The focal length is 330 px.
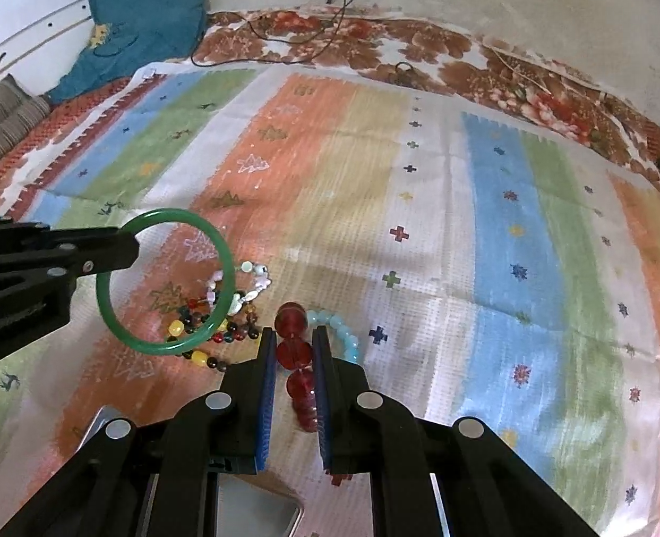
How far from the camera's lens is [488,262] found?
317mm

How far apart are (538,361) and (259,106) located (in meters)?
0.507

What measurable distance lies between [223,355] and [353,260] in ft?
0.480

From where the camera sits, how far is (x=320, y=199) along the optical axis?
35.5 cm

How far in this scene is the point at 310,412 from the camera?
0.125 meters

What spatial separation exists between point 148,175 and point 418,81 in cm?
52.6

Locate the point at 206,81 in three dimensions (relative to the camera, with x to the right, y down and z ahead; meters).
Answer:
(-0.235, -0.370, 0.534)

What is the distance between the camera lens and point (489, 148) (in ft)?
1.458

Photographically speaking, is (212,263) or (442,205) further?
(442,205)

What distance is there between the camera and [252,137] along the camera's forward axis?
0.417m

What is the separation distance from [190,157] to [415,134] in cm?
32.2

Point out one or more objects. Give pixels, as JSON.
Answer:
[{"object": "red bead bracelet", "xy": [296, 355]}, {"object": "multicoloured bead strand", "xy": [205, 323]}]

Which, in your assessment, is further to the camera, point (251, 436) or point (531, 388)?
point (531, 388)

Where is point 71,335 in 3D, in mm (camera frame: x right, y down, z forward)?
(-249, 68, 239)

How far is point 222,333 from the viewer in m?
0.264

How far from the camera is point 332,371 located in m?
0.092

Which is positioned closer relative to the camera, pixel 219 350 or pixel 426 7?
pixel 219 350

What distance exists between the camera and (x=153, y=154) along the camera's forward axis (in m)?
0.398
